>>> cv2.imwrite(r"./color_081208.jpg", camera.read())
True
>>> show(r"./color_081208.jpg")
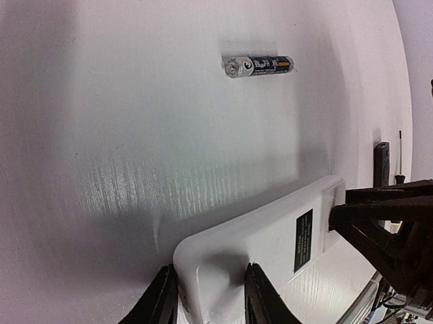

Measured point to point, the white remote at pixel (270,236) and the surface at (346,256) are 17.1 cm apart.
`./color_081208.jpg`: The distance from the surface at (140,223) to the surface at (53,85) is 6.2 cm.
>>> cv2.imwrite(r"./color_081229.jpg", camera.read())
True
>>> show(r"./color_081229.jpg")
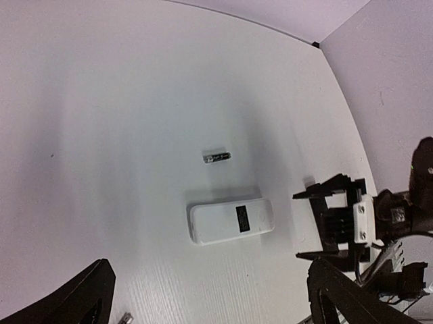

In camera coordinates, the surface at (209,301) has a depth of 27.3 cm.
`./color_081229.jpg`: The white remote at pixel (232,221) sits 31.0 cm from the camera.
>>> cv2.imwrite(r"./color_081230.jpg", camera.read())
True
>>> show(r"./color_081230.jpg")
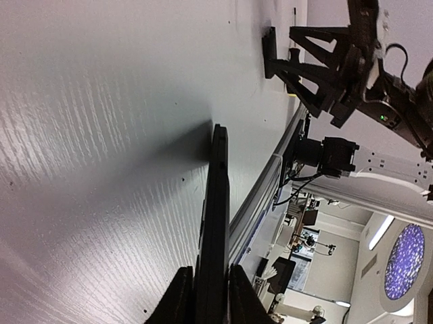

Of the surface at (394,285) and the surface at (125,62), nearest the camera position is the surface at (125,62).
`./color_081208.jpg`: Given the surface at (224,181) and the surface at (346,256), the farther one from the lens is the surface at (346,256).
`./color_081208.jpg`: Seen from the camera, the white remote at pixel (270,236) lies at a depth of 10.2 cm.
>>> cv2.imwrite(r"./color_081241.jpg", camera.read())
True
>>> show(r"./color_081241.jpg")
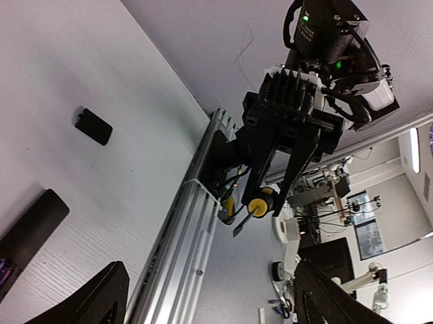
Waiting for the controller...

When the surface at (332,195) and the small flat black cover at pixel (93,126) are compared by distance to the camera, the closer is the small flat black cover at pixel (93,126).
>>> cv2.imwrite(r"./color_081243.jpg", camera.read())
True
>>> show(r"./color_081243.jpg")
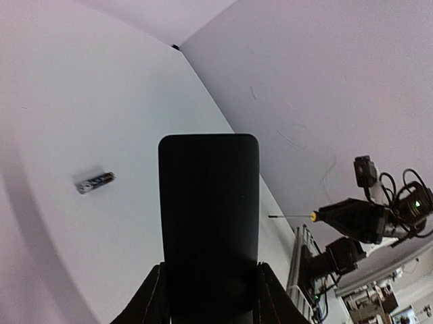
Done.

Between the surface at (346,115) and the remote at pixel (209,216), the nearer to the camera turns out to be the remote at pixel (209,216).
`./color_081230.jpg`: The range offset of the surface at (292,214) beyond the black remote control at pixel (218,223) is 292.9 cm.
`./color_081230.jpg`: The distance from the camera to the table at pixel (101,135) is 8.8 cm.
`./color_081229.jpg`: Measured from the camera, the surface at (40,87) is 26.5 cm away.
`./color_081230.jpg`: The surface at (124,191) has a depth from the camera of 10.7 cm.
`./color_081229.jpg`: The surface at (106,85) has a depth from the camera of 31.4 cm.
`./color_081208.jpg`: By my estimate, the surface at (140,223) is 8.7 cm from the camera.
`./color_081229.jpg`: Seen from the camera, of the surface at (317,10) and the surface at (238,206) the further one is the surface at (317,10).
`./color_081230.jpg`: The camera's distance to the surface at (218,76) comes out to 16.2 cm.
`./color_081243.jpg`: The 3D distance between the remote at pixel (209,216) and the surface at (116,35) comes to 46.6 cm.
